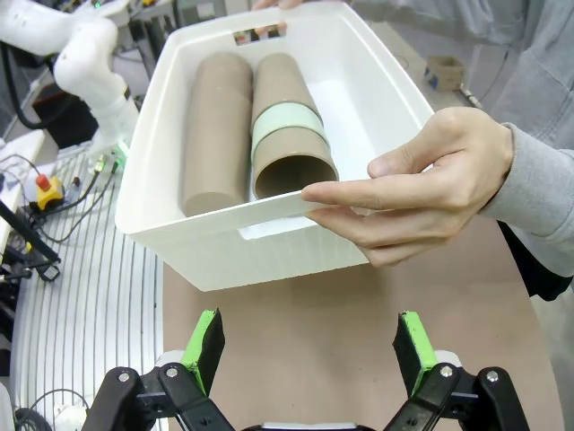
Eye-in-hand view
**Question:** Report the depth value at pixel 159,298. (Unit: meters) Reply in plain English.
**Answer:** The distance between the lens and pixel 159,298 is 0.625 meters.

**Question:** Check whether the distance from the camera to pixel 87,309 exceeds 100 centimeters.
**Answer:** No.

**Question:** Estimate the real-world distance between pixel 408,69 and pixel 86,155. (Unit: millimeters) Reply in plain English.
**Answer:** As the crow flies, pixel 408,69 to pixel 86,155 is 2456 millimeters.

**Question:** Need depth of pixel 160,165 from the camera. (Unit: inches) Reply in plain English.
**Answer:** The camera is separated from pixel 160,165 by 12.4 inches.

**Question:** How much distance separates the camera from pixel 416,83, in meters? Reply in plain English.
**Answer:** From the viewpoint of this photo, pixel 416,83 is 2.210 meters away.

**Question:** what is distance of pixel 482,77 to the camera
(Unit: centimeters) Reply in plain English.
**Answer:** Pixel 482,77 appears at a camera distance of 207.4 centimeters.

